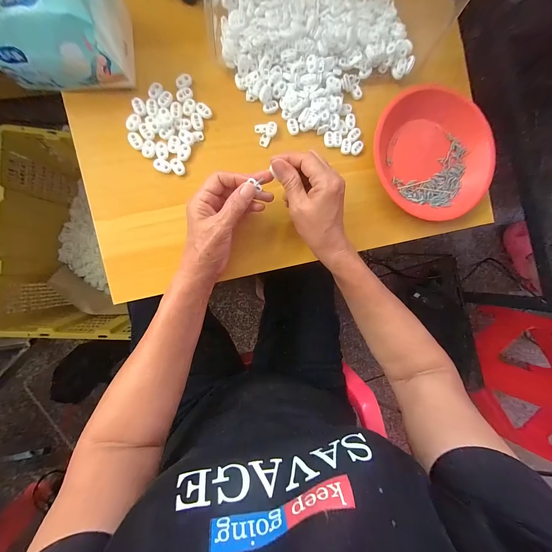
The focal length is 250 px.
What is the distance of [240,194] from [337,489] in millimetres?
284

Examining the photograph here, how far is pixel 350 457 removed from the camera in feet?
0.70

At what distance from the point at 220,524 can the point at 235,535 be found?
0.041 feet

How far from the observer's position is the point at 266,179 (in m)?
0.30

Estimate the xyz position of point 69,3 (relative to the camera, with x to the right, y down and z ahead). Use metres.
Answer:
(-0.205, -0.271, 0.245)

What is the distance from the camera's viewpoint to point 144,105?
321 millimetres

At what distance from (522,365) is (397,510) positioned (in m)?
1.28

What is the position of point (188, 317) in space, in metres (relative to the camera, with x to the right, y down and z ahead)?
(-0.106, 0.050, 0.298)

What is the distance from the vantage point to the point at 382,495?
188 mm

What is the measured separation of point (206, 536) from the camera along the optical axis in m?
0.17

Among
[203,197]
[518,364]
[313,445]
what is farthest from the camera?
[518,364]

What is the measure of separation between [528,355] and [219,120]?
138.8cm

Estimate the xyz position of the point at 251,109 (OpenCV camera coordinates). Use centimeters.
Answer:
(-3.5, -23.5, 34.8)

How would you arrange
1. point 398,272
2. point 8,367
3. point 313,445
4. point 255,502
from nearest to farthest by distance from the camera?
point 255,502, point 313,445, point 398,272, point 8,367

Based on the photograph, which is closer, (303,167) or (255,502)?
(255,502)

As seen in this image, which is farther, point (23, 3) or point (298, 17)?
point (298, 17)

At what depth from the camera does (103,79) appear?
294mm

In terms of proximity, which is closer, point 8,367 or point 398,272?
point 398,272

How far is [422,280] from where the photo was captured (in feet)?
1.86

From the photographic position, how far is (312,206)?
280 mm

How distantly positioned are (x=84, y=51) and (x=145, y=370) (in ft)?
1.18

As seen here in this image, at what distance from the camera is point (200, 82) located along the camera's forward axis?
335mm

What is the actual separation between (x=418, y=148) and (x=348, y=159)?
0.12 metres
